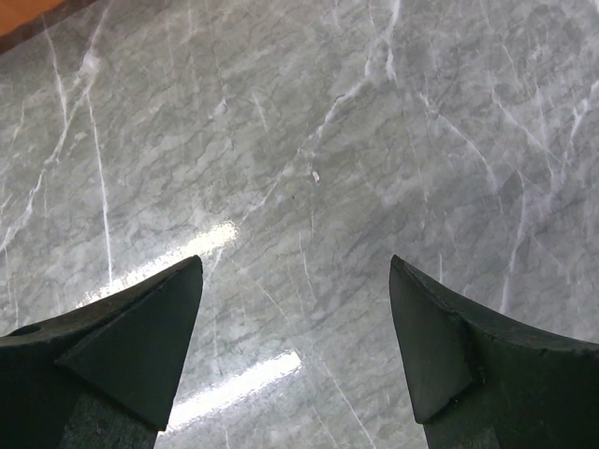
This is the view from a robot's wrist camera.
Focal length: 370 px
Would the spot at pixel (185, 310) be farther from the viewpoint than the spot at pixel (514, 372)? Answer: yep
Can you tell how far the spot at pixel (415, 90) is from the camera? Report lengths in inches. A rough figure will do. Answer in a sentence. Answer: It's roughly 10 in from the lens.
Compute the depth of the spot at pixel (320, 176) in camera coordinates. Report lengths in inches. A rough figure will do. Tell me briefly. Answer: Somewhere near 10 in.
